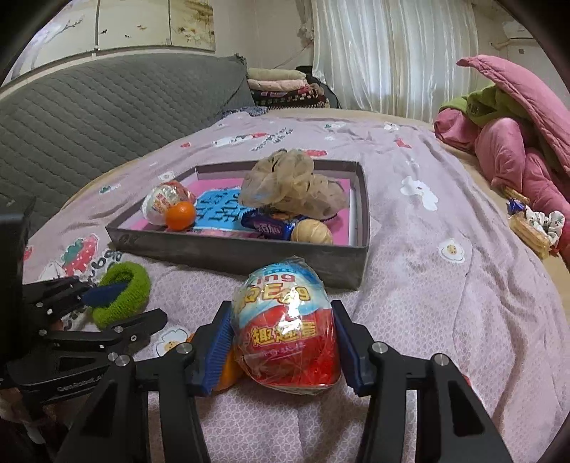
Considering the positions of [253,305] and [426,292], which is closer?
[253,305]

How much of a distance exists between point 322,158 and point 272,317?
417 millimetres

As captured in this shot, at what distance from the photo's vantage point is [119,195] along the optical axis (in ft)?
1.245

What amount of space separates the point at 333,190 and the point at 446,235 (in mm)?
148

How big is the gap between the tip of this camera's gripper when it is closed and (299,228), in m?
0.064

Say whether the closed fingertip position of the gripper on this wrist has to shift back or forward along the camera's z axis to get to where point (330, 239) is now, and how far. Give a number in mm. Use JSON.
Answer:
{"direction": "forward", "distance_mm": 34}

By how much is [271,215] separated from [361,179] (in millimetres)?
147

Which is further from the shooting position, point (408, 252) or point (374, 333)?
point (408, 252)

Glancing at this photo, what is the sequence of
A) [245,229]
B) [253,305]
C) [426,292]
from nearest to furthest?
1. [253,305]
2. [426,292]
3. [245,229]

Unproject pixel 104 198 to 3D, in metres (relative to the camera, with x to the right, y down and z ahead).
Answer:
(-0.432, -0.123, 0.387)

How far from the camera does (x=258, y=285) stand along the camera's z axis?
0.341ft

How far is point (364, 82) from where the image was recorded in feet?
6.231

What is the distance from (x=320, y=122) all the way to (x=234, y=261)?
0.756 m

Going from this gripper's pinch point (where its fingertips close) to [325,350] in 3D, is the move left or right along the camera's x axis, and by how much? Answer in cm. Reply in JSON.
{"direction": "right", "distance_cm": 1.8}

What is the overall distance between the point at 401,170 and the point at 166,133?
40.76 inches

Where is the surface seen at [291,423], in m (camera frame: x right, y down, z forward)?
(0.005, 0.093, 0.090)

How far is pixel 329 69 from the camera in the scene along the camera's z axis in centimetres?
188.9

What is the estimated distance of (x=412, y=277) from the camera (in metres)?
0.162

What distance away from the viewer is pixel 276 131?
657 millimetres

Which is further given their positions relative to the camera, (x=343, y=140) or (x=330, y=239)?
(x=343, y=140)

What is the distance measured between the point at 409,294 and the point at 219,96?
158.5 centimetres

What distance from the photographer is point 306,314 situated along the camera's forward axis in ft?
0.301

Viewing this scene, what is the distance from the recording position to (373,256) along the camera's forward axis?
0.587ft

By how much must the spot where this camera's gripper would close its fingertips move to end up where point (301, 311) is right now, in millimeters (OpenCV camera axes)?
(7, -10, -37)

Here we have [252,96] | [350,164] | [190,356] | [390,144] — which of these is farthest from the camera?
[252,96]

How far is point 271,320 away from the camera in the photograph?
0.291 feet

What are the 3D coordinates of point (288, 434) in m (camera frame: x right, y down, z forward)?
(0.003, 0.097, 0.084)
